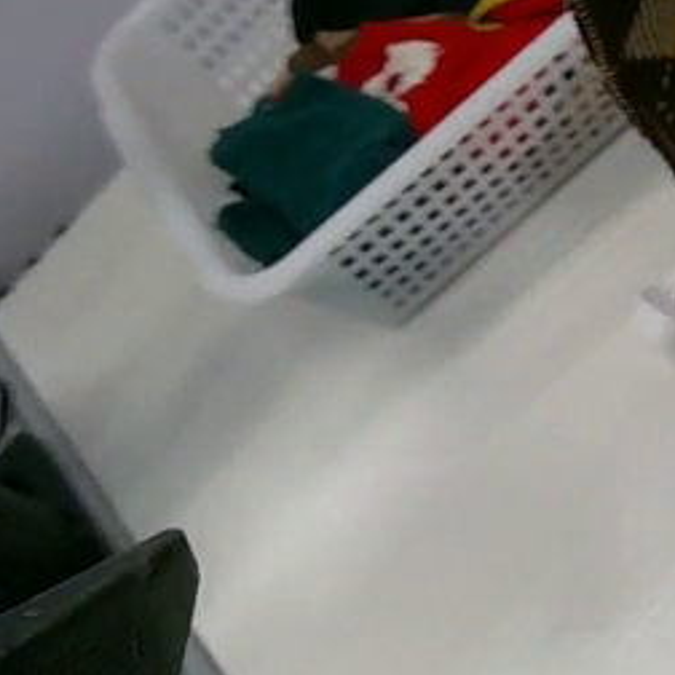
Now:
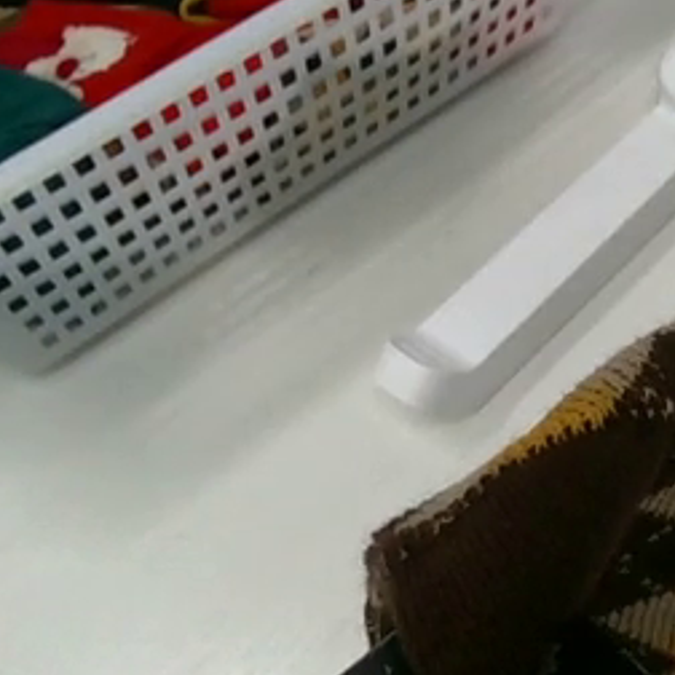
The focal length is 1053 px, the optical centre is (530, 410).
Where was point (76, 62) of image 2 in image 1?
[399, 77]
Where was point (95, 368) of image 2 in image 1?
[433, 318]
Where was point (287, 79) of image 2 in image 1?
[551, 90]
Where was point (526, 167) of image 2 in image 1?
out of view
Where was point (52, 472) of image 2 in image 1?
[410, 400]
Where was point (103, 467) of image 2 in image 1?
[444, 395]
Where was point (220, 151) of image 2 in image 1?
[507, 152]
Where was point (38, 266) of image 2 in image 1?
[387, 256]
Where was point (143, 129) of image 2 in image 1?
[448, 152]
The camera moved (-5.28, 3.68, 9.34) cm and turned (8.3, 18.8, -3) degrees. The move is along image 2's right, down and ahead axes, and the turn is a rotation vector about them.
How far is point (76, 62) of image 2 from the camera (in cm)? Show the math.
Same point in image 1: (399, 77)
Lens distortion: small
Without the rotation = (399, 77) rotated by (-8.3, -18.8, 3) degrees = (47, 200)
Shift in y = 200 - 62 = 138 px
Pixels from centre = 200 - 410 = -210 px
Depth = (focal length × move down - pixels from centre × move ahead) / shift = (1053 × 3.68 - (-210) × 9.34) / 138 = (3875.04 - (-1961.4)) / 138 = 5836.44 / 138 = 42.3 cm
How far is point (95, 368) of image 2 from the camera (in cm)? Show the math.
Same point in image 1: (433, 318)
Lens distortion: small
Without the rotation = (433, 318) rotated by (-8.3, -18.8, 3) degrees = (62, 456)
Shift in y = 456 - 368 = 88 px
Pixels from centre = 456 - 410 = 46 px
Depth = (focal length × move down - pixels from centre × move ahead) / shift = (1053 × 3.68 - 46 × 9.34) / 88 = (3875.04 - 429.64) / 88 = 3445.4 / 88 = 39.2 cm
